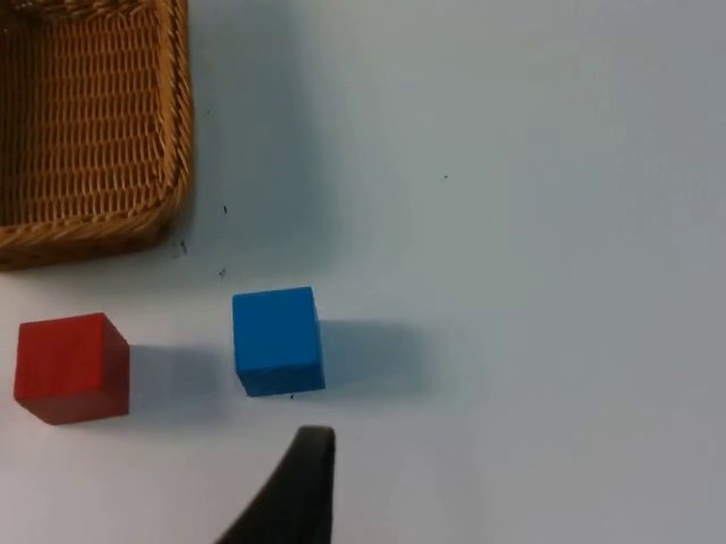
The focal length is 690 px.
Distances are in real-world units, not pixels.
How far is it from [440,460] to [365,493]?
0.163ft

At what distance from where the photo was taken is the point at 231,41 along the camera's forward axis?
595 mm

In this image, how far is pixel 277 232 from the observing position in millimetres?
502

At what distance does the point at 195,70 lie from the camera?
1.900 ft

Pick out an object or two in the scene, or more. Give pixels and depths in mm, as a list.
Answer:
- blue cube [278,341]: 407 mm

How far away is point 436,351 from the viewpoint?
45.6cm

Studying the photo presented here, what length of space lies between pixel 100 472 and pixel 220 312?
12.4 cm

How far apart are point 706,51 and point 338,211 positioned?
0.339m

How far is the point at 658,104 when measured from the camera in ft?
1.806

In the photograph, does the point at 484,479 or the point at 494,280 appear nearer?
the point at 484,479

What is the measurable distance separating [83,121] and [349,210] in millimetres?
224

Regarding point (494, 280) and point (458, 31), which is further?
point (458, 31)

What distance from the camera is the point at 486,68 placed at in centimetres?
57.4

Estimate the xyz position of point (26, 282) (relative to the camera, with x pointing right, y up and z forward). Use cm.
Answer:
(-23.3, 0.6, 48.6)

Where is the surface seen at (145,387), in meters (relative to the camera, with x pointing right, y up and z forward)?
(-0.139, -0.061, 0.448)

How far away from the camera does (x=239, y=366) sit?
1.311ft

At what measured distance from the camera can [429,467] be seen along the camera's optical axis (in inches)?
16.56

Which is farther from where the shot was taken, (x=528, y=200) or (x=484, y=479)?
(x=528, y=200)
